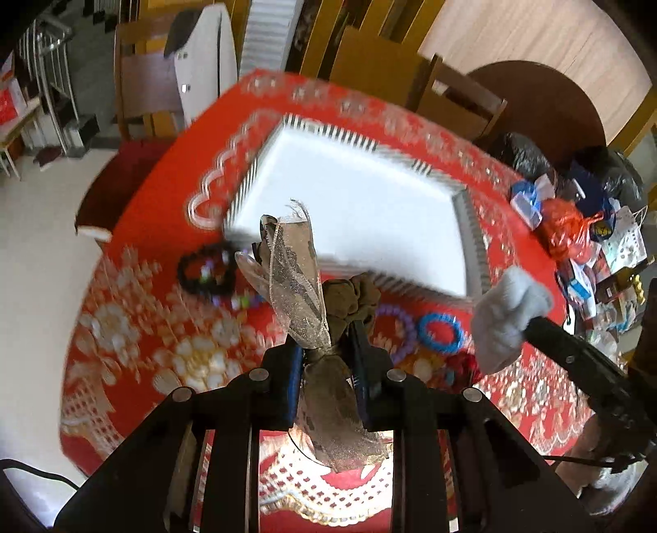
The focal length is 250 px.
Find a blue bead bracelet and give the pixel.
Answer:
[442,332]

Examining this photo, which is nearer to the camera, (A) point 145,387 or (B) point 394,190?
(A) point 145,387

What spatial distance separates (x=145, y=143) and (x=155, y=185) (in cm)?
70.5

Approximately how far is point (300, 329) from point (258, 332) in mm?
136

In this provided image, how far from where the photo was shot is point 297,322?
100 mm

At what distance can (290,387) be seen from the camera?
75 mm

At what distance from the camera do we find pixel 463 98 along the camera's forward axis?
0.846 metres

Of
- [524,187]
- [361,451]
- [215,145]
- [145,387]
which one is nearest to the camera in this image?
[361,451]

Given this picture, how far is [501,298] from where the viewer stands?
0.129 metres

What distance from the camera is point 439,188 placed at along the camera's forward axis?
15.71 inches

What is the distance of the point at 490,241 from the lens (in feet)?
1.305

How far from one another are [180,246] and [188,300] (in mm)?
62

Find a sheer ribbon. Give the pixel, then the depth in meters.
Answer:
[300,287], 0.102 meters

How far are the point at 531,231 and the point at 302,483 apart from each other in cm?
70.8

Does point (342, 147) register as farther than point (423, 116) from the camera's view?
No

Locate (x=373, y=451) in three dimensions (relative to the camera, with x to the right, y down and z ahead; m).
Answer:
(0.020, 0.076, 0.084)

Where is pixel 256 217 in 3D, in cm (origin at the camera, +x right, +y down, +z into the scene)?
(-7.7, -5.7, 27.4)

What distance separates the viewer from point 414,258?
31.3cm

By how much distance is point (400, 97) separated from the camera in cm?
83.4
